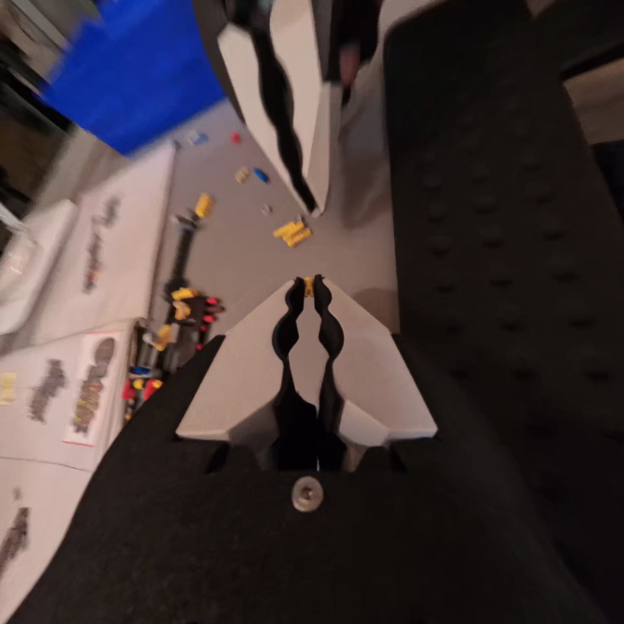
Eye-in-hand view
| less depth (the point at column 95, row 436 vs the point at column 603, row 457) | the point at column 603, row 457 |
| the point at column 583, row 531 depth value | 9.0 cm |
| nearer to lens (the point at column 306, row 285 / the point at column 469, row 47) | the point at column 306, row 285 |
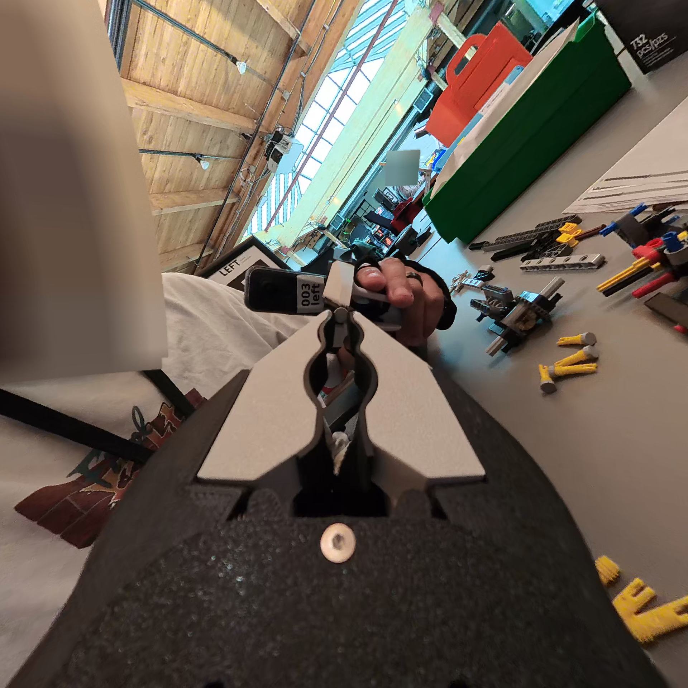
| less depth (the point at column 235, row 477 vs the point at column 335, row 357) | the point at column 235, row 477 |
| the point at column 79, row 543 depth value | 20.0 cm |
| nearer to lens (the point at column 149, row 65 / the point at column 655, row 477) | the point at column 655, row 477 |
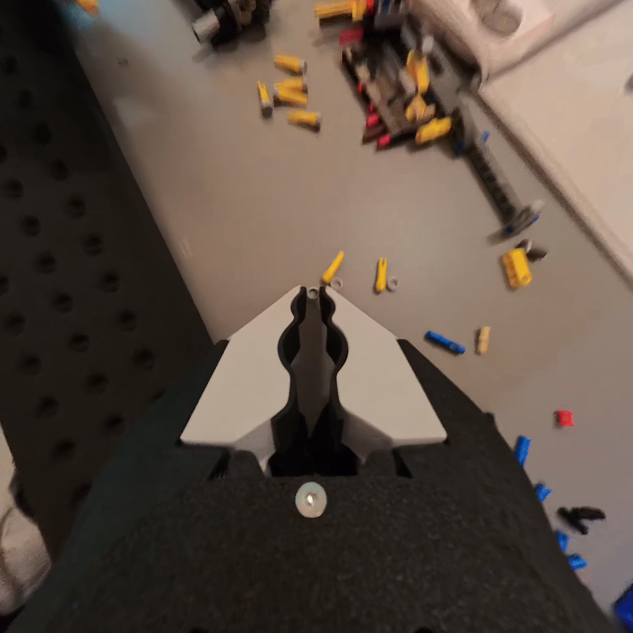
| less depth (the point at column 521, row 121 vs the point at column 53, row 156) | the point at column 53, row 156 |
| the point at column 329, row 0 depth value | 18.7 cm |
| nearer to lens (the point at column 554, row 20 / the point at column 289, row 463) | the point at column 289, row 463 |
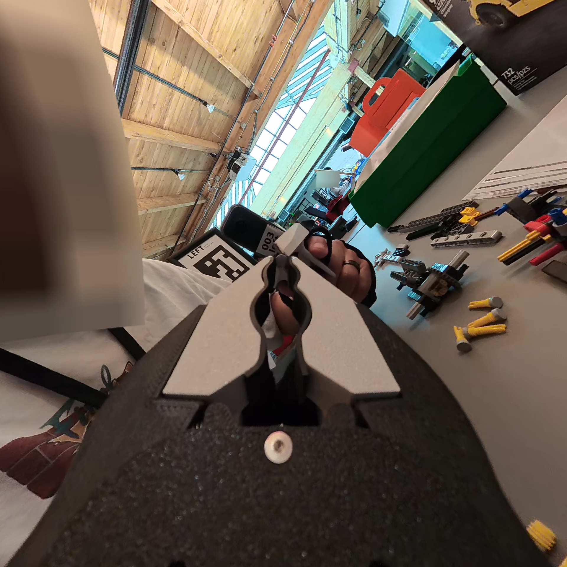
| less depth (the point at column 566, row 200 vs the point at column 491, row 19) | the point at column 566, row 200 |
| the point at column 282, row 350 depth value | 57.0 cm |
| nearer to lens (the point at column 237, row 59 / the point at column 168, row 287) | the point at column 168, row 287 |
